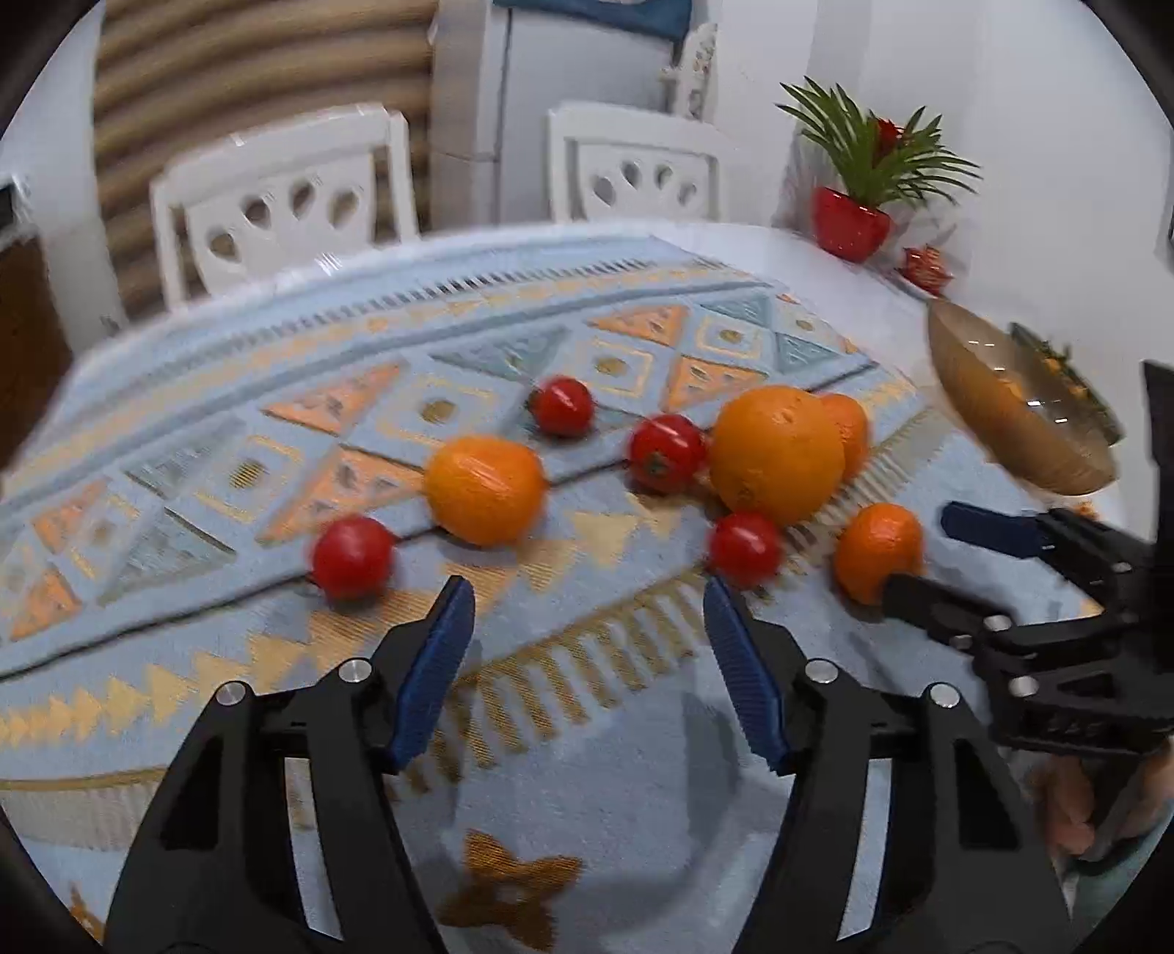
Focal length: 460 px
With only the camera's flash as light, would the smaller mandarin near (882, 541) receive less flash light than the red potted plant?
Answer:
No.
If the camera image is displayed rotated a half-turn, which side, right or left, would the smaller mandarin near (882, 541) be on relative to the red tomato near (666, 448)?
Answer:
Left.
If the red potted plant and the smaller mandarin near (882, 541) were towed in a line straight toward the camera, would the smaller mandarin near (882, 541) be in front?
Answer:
Yes.
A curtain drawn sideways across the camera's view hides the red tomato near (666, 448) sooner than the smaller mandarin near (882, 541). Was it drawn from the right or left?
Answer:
Left.
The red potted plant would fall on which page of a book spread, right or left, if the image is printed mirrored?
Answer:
Left.
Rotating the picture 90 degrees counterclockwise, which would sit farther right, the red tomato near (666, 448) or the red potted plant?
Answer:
The red tomato.
